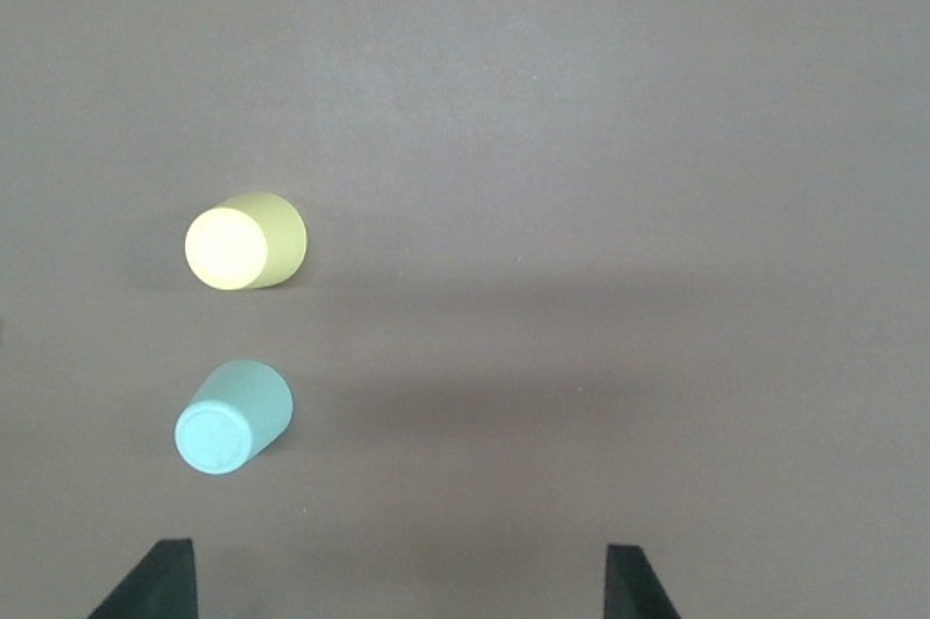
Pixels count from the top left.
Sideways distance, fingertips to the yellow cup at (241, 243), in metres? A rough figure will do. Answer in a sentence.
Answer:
Lining my fingers up with the yellow cup at (241, 243) takes a sideways move of 0.13 m to the left.
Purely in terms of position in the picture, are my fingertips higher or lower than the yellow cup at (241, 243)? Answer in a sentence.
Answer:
In the picture, the fingertips appear lower than the yellow cup at (241, 243).
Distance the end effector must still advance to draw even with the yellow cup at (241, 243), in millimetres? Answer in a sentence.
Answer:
Looking down the gripper's axis, the fingertips are behind the yellow cup at (241, 243) by 320 mm.
